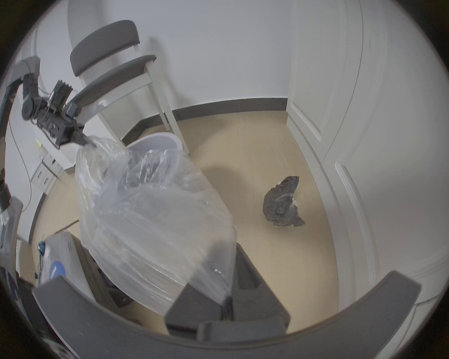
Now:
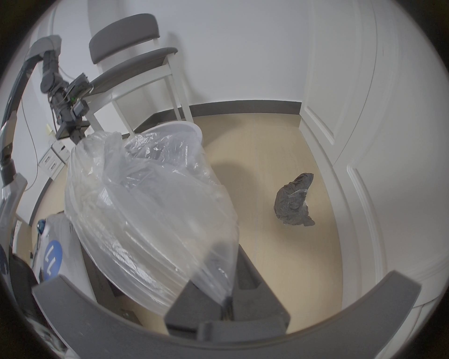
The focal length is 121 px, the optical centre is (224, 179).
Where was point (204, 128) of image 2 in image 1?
[191, 132]
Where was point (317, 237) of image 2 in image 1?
[309, 235]
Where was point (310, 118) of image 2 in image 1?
[297, 115]
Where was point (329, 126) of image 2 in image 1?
[315, 123]
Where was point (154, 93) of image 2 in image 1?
[139, 100]
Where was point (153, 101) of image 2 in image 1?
[138, 108]
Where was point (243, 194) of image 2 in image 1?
[233, 197]
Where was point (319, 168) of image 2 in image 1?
[308, 164]
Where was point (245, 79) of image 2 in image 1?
[229, 79]
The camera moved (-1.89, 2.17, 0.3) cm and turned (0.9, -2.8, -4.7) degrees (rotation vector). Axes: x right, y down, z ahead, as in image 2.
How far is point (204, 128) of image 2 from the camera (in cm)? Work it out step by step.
Match in image 1: (191, 132)
Lens distortion: small
Corrected for the turn = (191, 132) rotated by (-0.9, 2.8, 4.7) degrees = (201, 132)
Parallax in y = 132 - 128 = 4 px, too small to triangulate
Depth by eye ≈ 71.8 cm
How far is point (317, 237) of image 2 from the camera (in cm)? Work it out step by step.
Match in image 1: (309, 235)
Lens distortion: too large to triangulate
Depth by eye ≈ 27.2 cm
